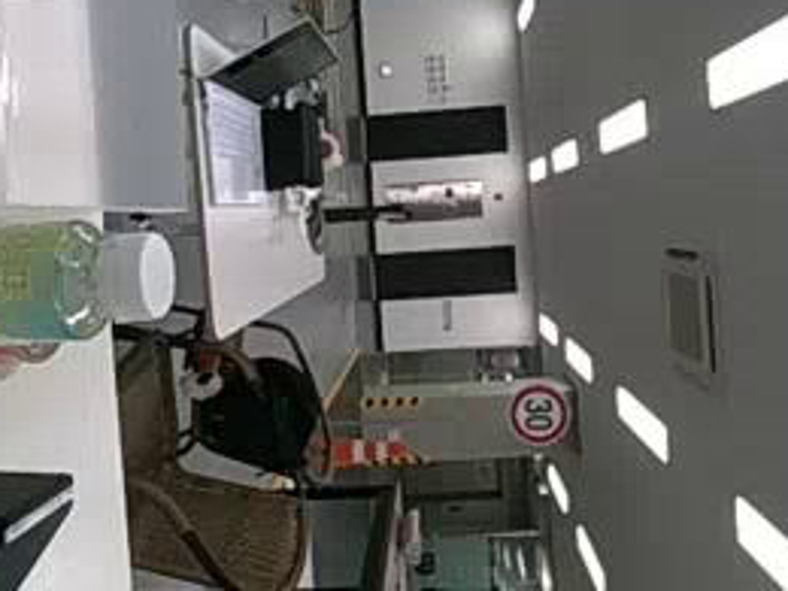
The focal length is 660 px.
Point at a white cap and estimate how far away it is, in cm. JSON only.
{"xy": [137, 265], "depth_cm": 27.8}
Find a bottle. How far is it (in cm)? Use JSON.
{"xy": [31, 283], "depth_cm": 27.0}
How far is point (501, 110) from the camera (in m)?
7.07
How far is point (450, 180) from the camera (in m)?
7.22
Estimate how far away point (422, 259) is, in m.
7.27
